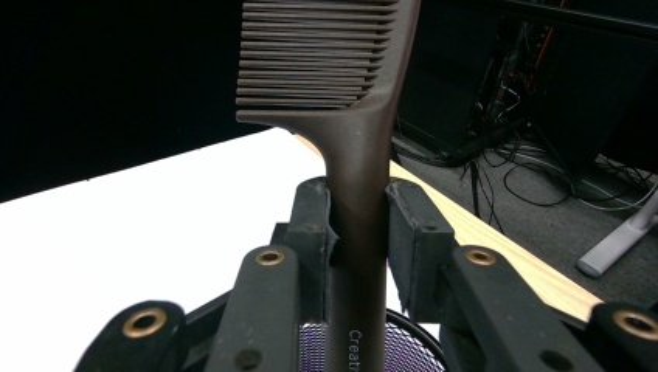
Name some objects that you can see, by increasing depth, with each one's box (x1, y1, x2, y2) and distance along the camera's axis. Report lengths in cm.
- black cable: [469, 160, 481, 219], 147.4 cm
- black cable: [394, 144, 455, 167], 161.4 cm

